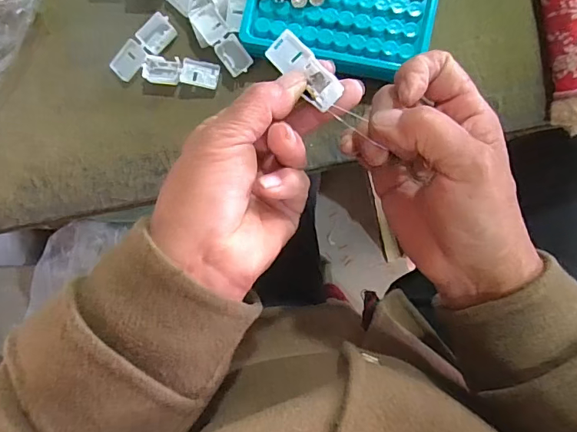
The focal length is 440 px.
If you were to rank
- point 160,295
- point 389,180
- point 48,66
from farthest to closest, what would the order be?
1. point 48,66
2. point 389,180
3. point 160,295

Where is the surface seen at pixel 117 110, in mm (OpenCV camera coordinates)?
(-129, -80, 331)

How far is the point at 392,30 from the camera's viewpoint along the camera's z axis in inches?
12.02

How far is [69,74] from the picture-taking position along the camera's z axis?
337 millimetres

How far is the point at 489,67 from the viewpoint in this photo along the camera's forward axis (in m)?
0.316

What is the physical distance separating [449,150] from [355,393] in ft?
0.412

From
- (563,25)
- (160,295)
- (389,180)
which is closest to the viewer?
(160,295)

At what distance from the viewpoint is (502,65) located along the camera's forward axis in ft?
1.038

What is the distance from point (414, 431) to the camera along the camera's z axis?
221 mm

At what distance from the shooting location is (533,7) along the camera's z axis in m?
0.320

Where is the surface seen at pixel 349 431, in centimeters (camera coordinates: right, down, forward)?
(2.8, 10.1, 20.8)

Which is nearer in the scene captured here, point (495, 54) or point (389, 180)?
point (389, 180)

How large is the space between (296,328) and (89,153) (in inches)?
8.50

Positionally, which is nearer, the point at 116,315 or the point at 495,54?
the point at 116,315

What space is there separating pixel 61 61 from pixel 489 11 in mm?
324

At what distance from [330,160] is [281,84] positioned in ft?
0.349

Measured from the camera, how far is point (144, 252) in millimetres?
198

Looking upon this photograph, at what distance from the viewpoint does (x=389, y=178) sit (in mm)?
270

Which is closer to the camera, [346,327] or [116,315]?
[116,315]

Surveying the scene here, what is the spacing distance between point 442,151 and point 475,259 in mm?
58

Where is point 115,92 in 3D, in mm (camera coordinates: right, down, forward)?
(-130, -93, 332)

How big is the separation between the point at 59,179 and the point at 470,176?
0.929 ft

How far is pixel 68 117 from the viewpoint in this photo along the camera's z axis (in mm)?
332
